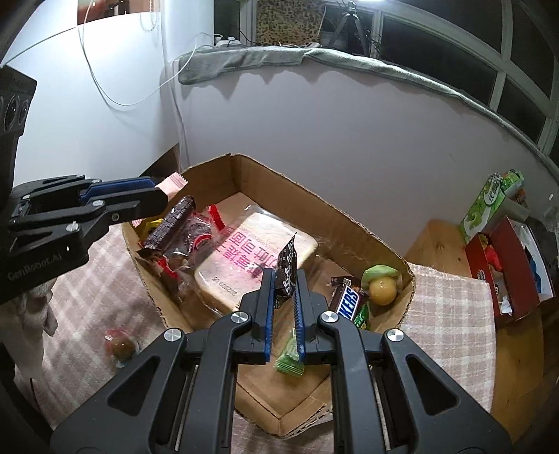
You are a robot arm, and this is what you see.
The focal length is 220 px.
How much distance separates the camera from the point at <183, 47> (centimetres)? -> 51.4 centimetres, roughly.
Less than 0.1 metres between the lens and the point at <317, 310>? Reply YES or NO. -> YES
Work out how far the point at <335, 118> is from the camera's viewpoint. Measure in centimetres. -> That's 52.5 centimetres.
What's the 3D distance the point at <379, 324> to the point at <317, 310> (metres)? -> The distance is about 0.119 metres.
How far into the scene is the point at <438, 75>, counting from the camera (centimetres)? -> Roughly 77.5 centimetres.
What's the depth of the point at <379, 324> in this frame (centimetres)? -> Maybe 16.2 centimetres.
